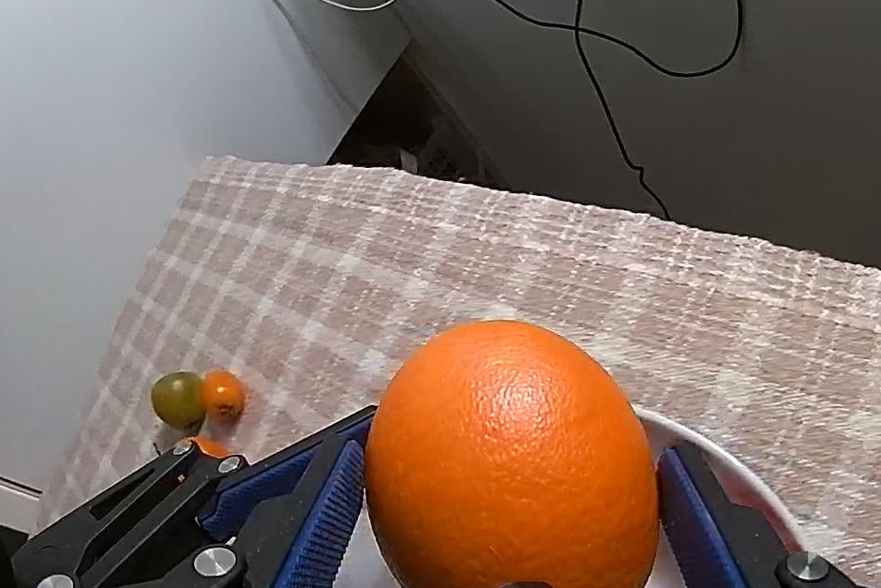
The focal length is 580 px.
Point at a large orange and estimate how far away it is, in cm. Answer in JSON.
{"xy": [508, 457], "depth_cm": 10.0}
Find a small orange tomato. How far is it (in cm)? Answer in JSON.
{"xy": [221, 389], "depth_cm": 27.7}
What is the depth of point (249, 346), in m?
0.30
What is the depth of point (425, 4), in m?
0.55
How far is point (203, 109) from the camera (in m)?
0.46
